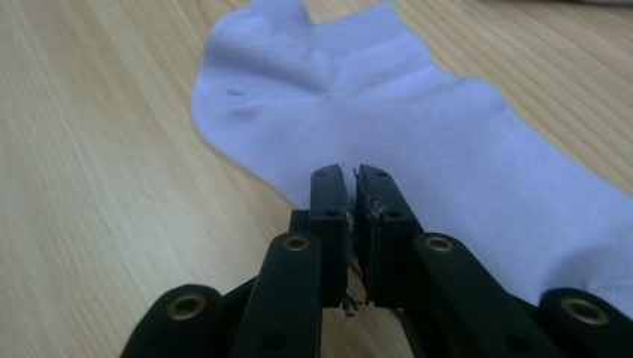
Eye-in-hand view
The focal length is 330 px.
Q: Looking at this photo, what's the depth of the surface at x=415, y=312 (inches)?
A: around 2.8 in
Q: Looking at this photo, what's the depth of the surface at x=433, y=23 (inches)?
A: around 5.6 in
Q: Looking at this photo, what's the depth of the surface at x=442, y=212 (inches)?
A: around 3.9 in
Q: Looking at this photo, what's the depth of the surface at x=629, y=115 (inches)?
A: around 5.0 in
